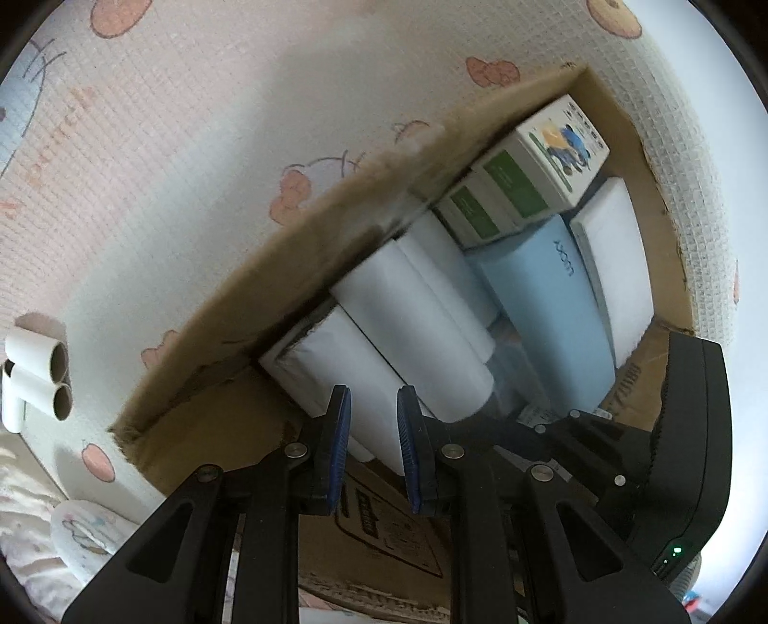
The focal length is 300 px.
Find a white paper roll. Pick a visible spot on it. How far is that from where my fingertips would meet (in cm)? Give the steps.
Where the fingertips would meet: pixel (378, 397), depth ≈ 13.1 cm
White paper roll: pixel (388, 300), depth ≈ 14.6 cm
Forward = object depth − fingertip depth = 14.6 − 13.1 = 1.5 cm
Right of the fingertips ≈ 0.5 cm
Down from the fingertips ≈ -4.5 cm
Total distance = √(forward² + right² + down²) = √(1.5² + 0.5² + (-4.5)²) = 4.8 cm
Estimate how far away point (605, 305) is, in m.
0.163
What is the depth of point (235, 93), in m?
0.206
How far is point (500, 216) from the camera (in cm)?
16.6
